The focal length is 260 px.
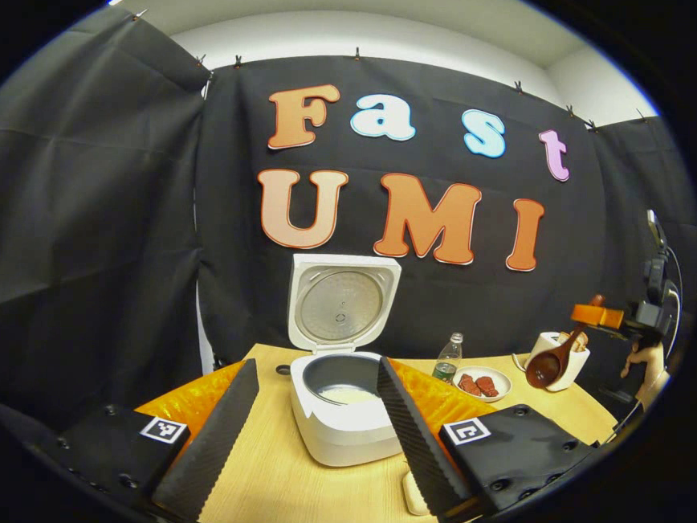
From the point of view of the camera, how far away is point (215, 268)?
0.925 metres

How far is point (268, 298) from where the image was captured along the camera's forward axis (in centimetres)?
93.7

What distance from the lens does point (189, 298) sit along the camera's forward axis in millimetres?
873

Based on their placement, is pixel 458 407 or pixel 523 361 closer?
pixel 458 407

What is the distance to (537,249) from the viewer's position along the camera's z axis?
2.703 feet

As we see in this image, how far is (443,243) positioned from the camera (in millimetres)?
839

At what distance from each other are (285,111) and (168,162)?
1.574 feet

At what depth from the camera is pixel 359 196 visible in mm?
828

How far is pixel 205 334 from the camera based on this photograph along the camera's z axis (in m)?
0.956

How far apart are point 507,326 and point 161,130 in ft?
5.010

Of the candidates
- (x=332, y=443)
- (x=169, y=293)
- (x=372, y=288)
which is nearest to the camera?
(x=332, y=443)

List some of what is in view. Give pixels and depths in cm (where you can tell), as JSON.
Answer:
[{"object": "wooden spoon", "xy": [552, 363]}, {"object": "rice cooker", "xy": [343, 418], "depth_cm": 30.8}]

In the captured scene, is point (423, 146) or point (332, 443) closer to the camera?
point (332, 443)

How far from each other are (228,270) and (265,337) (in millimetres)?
351

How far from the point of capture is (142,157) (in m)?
0.535

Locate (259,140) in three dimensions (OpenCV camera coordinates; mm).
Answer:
(-315, -512, 811)

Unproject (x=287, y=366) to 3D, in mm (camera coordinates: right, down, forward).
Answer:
(-183, 374, 724)

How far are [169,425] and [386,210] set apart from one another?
2.747 feet
